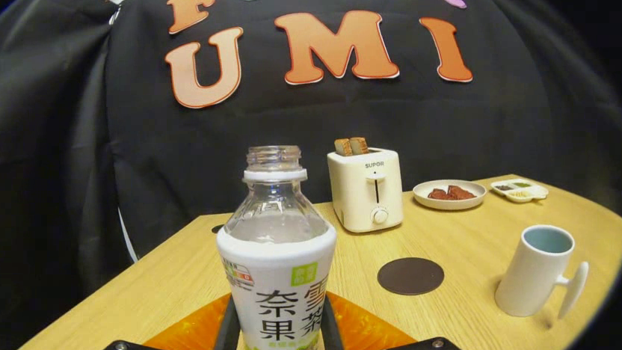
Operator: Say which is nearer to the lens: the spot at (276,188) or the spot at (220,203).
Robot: the spot at (276,188)
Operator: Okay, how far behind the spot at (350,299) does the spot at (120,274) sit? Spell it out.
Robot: seven centimetres
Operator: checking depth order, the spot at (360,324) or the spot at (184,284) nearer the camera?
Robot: the spot at (360,324)
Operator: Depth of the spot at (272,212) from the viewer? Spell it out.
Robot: ten centimetres
